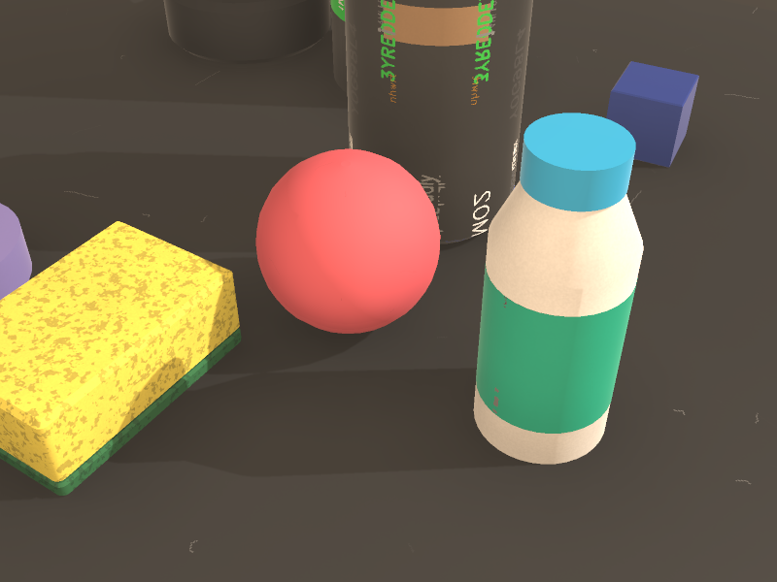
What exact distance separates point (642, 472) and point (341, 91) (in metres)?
0.28

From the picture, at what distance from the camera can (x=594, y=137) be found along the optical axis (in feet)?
0.85

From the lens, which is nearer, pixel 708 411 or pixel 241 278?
pixel 708 411

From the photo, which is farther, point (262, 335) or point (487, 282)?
point (262, 335)

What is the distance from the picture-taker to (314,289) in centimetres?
32.2

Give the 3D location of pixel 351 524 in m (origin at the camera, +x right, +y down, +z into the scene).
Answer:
(-0.011, 0.072, 0.294)

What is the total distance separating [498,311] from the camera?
0.28 m

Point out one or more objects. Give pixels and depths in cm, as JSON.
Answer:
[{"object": "sponge", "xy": [105, 349], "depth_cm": 30.4}, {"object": "cube", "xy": [654, 110], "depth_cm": 43.3}]

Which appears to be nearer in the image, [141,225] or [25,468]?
[25,468]

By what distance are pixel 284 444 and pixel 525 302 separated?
0.10 metres

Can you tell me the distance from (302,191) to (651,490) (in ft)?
0.49

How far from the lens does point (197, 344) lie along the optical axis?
0.33 m

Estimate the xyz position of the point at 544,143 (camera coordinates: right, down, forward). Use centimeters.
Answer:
(4.2, -4.0, 25.8)

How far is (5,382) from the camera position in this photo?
0.29 meters

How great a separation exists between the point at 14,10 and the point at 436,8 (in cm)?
36.0

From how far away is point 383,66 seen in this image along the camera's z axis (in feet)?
1.15

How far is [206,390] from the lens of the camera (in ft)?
1.11

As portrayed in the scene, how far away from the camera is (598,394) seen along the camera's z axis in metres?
0.30
